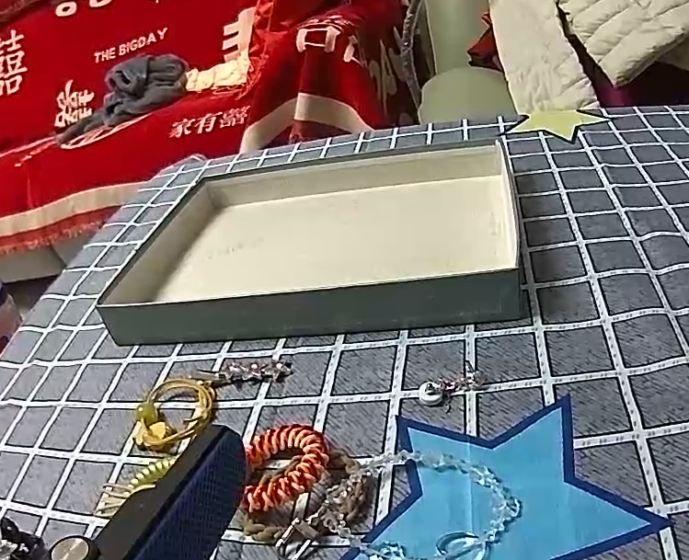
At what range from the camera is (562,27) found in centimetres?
75.7

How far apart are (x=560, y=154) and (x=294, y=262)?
270 millimetres

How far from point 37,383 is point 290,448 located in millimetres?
232

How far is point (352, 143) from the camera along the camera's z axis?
2.033 ft

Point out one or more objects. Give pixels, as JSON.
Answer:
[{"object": "yellow coil", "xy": [143, 484]}]

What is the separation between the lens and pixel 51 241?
1439mm

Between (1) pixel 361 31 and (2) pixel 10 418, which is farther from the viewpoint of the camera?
(1) pixel 361 31

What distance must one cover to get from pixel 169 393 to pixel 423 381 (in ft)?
0.521

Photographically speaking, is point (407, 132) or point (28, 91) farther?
point (28, 91)

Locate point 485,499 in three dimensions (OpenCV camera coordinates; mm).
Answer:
(57, 95, 226)

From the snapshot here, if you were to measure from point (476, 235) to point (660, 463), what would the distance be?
228mm

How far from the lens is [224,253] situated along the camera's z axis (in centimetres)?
47.1

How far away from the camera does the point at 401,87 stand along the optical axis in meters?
1.317

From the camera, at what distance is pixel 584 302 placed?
12.37 inches

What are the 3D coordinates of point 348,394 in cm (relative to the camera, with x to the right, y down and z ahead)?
(0.1, 6.2, 30.3)

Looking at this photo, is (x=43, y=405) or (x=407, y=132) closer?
(x=43, y=405)

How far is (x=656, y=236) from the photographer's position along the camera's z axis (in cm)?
35.2

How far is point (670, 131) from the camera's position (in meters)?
0.502
